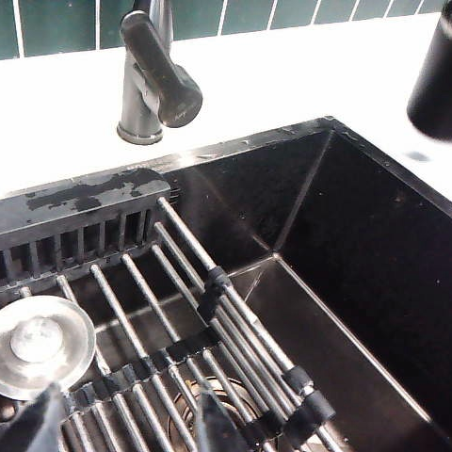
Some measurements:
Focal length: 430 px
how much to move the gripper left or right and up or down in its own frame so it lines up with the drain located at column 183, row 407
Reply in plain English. The alignment correction needed for the drain located at column 183, row 407 in the gripper frame is 1.7 centimetres to the right and 20.2 centimetres down.
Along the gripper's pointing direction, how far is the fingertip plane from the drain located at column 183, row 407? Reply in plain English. The approach-axis offset between the TCP and the drain located at column 183, row 407 is 15.7 centimetres.
